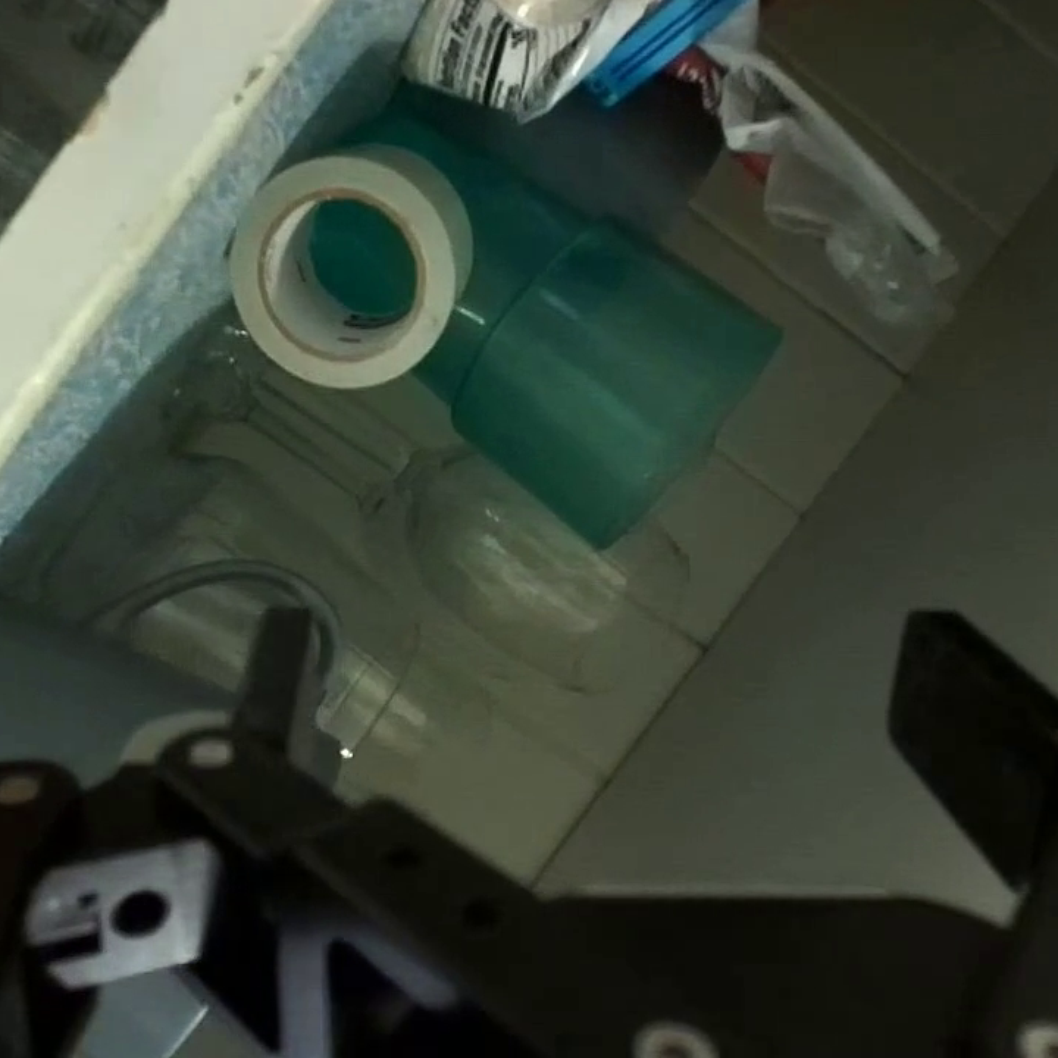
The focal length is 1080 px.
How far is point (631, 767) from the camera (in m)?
0.538
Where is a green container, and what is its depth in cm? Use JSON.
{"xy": [613, 368], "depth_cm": 30.4}
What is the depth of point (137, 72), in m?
0.193
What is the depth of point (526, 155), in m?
0.354
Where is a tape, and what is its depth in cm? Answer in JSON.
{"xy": [447, 265], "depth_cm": 26.3}
